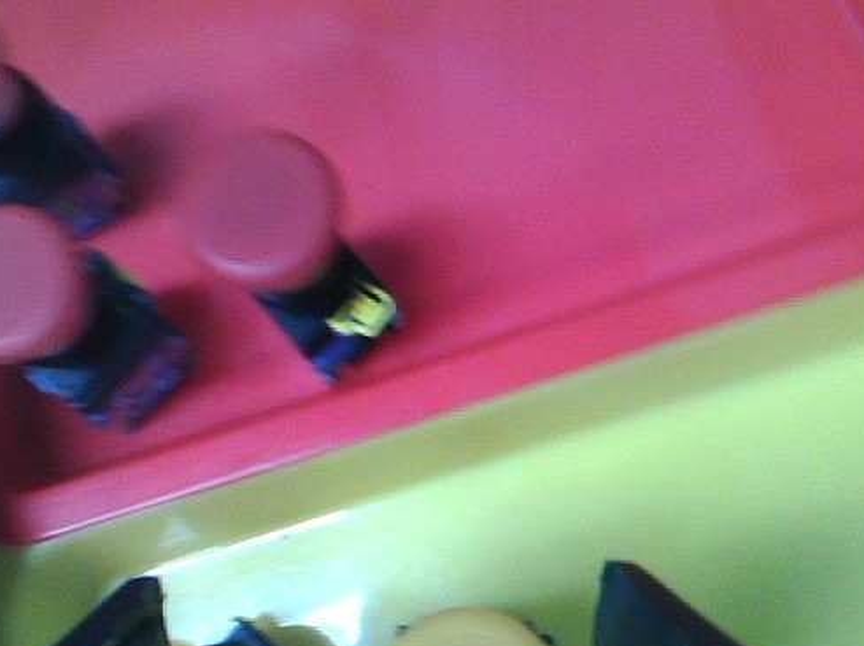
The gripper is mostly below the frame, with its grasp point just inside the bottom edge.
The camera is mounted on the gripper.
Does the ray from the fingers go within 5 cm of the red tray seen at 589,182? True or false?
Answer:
false
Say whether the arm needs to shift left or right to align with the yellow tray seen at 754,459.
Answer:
right
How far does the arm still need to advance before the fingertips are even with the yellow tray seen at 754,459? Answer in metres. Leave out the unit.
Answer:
0.127
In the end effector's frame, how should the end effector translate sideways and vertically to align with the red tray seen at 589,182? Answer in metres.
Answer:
right by 0.061, up by 0.040
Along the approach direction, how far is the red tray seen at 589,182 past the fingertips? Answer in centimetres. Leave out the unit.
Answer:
17.6
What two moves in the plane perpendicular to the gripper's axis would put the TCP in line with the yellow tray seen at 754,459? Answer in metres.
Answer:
right by 0.103, down by 0.031
